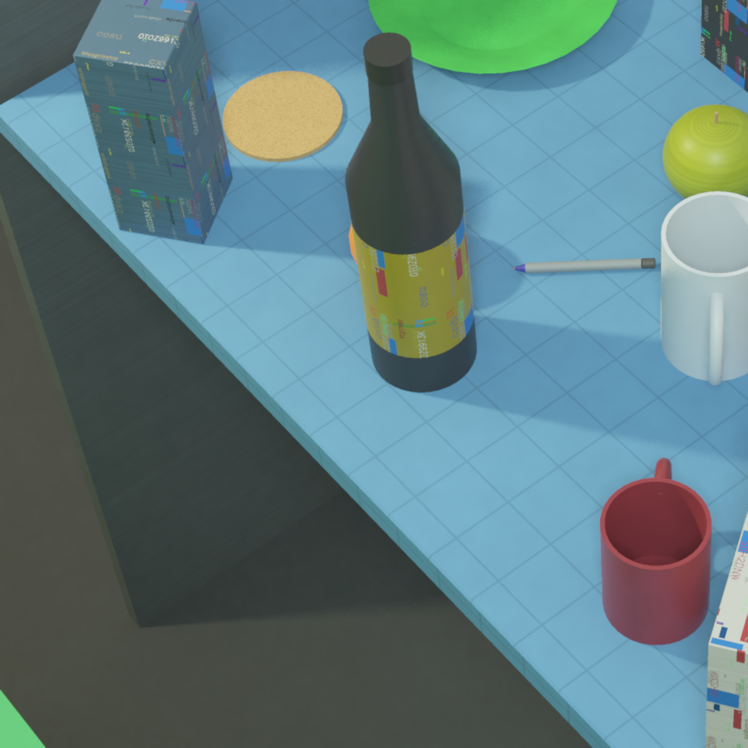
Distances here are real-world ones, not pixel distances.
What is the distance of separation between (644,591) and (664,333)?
243 mm

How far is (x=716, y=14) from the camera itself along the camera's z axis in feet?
5.987

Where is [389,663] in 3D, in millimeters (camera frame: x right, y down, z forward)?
(16, 300, 2490)

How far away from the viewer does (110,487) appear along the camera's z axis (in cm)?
235.7

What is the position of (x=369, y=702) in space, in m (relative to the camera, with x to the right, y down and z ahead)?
(-0.004, 0.337, 2.464)

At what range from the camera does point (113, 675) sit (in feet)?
8.241

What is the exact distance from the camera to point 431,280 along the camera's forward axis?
160.7cm

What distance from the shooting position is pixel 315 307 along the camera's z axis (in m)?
1.757

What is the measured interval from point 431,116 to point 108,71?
0.296m

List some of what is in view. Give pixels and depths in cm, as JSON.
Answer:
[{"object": "mug", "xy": [656, 538], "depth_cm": 157.7}, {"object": "coaster", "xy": [283, 116], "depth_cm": 187.4}]

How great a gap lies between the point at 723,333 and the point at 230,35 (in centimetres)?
54.7

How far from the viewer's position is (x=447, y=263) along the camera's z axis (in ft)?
5.261

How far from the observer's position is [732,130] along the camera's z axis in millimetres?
1733

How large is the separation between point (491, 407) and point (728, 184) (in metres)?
0.241

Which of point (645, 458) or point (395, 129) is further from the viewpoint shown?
point (645, 458)

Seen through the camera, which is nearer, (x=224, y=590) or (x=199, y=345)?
(x=199, y=345)

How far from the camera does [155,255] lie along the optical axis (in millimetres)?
1803

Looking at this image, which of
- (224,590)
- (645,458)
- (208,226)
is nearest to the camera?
(645,458)
